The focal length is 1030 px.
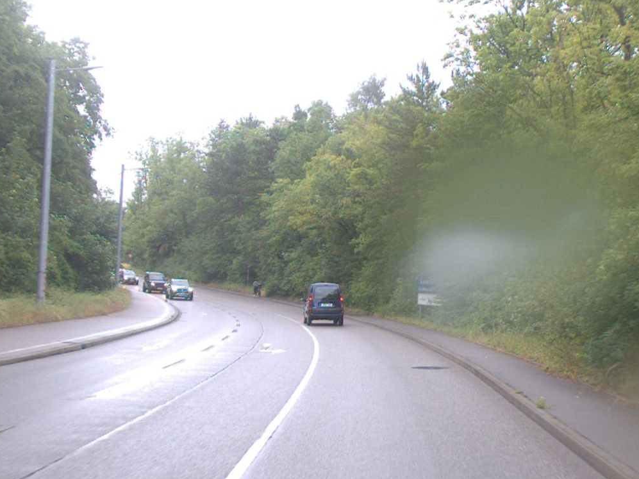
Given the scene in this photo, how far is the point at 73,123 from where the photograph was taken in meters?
64.7

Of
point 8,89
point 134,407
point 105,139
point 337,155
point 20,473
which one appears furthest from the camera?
point 105,139

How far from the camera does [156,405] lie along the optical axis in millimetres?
14206

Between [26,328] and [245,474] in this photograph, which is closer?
[245,474]

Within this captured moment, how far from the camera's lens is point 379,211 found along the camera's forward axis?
55.9m

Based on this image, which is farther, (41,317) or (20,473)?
(41,317)

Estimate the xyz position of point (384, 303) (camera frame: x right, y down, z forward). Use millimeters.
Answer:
(3451, 3230, 54840)

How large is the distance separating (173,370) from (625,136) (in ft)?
32.6

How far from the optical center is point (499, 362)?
20904 millimetres

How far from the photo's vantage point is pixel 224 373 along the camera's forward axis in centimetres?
1971

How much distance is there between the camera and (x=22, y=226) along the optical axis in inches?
1626

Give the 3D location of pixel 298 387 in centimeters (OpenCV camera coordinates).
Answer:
(-35, 232, 1706)

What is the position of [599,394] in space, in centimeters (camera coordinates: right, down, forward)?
(403, 213, 1459)

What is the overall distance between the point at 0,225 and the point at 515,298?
20.9 meters

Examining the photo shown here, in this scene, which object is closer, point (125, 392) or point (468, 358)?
point (125, 392)

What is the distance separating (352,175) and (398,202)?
3.48 meters

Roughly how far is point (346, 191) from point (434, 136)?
54.9 feet

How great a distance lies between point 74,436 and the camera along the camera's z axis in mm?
10967

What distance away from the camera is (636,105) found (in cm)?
1877

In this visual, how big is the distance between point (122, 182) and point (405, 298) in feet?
93.6

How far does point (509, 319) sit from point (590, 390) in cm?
1575

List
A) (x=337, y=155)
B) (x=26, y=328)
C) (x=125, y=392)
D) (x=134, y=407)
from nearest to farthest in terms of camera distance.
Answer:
(x=134, y=407) → (x=125, y=392) → (x=26, y=328) → (x=337, y=155)

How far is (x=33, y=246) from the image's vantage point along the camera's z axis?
4267 centimetres
